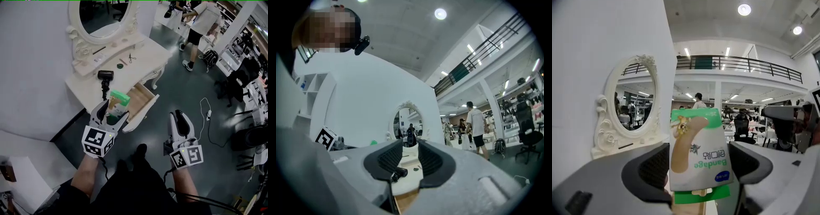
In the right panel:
[request] What is the depth value of the surface at (x=728, y=42)? No need to be exact. Reply in plain English.
[reply] Close to 319 cm.
[request] Depth order question: does the flat white-and-green bandage packet @ (x=700, y=151) come after the surface at (x=749, y=138) going away from the camera? Answer yes or no.
[reply] no
[request] What is the distance between the camera and the surface at (x=676, y=80)? No need to be exact. Reply in plain English.
[reply] About 323 cm from the camera.
[request] What's the camera depth reading for the surface at (x=689, y=43)? No need to be exact. Reply in plain English.
[reply] About 387 cm from the camera.
[request] Let me know the depth of the surface at (x=694, y=44). No need to be exact. Reply in plain English.
[reply] Roughly 389 cm from the viewpoint.
